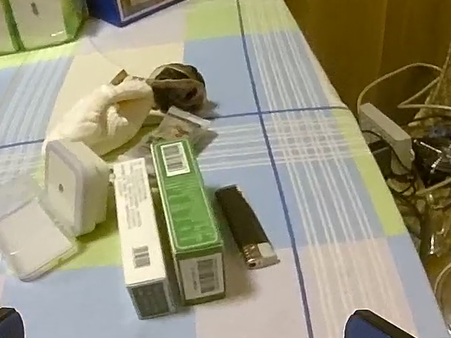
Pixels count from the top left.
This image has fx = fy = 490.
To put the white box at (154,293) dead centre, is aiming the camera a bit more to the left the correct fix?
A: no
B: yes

B

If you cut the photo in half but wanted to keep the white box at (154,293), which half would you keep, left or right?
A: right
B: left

B

